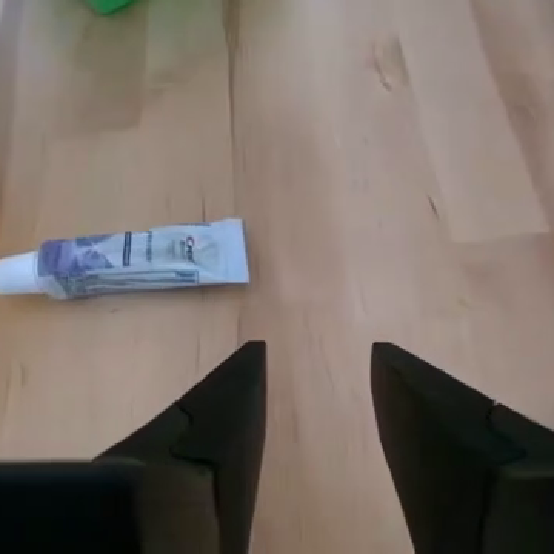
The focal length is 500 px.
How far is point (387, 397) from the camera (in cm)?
9.4
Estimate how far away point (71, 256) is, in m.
0.19
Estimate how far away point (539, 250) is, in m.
0.20
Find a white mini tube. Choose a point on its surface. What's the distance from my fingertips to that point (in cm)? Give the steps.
Where the fingertips would meet: pixel (322, 368), depth ≈ 11.0 cm
White mini tube: pixel (177, 256), depth ≈ 19.9 cm
Ahead = object depth - fingertip depth = 19.9 - 11.0 = 8.9 cm
Right of the fingertips ≈ -4.9 cm
Down from the fingertips ≈ -2.9 cm
Total distance = sqrt(ahead^2 + right^2 + down^2) = sqrt(8.9^2 + (-4.9)^2 + (-2.9)^2) = 10.6 cm
